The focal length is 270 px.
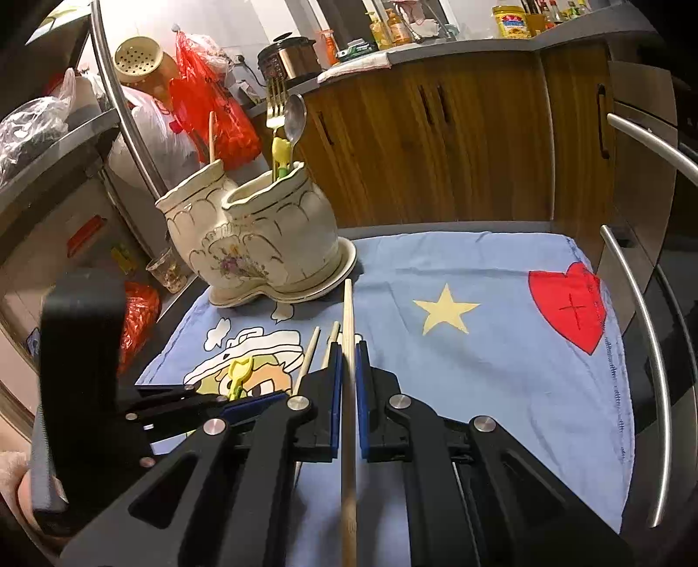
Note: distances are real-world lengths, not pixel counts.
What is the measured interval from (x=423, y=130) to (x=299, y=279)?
83.4 cm

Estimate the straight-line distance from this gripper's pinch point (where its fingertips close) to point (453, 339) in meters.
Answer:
0.084

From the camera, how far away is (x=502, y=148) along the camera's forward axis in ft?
2.334

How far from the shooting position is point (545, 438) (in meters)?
0.097

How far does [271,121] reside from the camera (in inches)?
8.84

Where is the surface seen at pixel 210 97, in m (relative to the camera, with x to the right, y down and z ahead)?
(-0.468, -0.659, 0.675)

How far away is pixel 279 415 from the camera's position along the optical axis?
0.235ft

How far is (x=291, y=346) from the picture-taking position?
0.727 feet

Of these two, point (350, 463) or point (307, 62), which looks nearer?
point (350, 463)

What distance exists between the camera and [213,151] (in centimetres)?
22.4

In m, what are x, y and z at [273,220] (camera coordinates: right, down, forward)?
(-0.054, -0.049, 0.193)

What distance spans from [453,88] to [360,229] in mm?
753

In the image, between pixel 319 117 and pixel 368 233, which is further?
pixel 368 233

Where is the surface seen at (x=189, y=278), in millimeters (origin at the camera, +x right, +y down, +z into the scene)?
(-351, -17, 533)

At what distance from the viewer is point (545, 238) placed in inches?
8.03

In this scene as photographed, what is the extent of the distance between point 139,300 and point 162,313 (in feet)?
0.197

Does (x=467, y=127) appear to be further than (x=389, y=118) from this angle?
No

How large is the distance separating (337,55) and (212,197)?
151.2 centimetres

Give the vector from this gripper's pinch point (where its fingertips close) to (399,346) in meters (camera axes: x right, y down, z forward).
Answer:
(0.037, 0.006, 0.055)

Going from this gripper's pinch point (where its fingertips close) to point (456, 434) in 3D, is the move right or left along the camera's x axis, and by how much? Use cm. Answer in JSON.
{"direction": "right", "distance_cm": 3.2}

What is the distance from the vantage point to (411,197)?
3.299 feet

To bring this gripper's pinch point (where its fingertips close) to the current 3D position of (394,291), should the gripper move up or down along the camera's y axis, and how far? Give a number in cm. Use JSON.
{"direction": "up", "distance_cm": 3.2}

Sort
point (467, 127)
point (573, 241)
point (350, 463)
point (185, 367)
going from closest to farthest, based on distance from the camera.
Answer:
point (350, 463), point (573, 241), point (185, 367), point (467, 127)

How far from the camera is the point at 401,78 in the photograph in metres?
0.679

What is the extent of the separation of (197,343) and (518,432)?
0.307 meters

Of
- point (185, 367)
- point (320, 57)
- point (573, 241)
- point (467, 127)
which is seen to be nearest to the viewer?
point (573, 241)

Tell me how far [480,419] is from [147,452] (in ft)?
0.440
